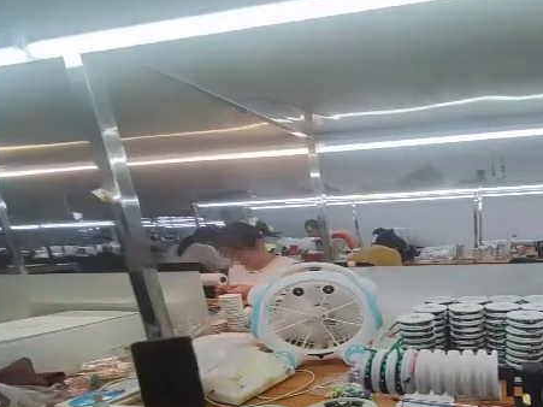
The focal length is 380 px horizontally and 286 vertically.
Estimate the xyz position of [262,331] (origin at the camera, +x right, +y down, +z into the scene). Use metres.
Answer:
(-0.034, 0.342, 0.796)

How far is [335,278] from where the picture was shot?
31.29 inches

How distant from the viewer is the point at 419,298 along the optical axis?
29.49 inches

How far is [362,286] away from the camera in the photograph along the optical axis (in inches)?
30.60

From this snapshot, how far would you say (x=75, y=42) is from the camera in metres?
0.64

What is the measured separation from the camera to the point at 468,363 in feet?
1.42

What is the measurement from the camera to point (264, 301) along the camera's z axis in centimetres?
80.9

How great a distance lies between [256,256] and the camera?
1861 millimetres

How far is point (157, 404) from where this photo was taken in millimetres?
632

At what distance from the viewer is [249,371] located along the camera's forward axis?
0.67 meters
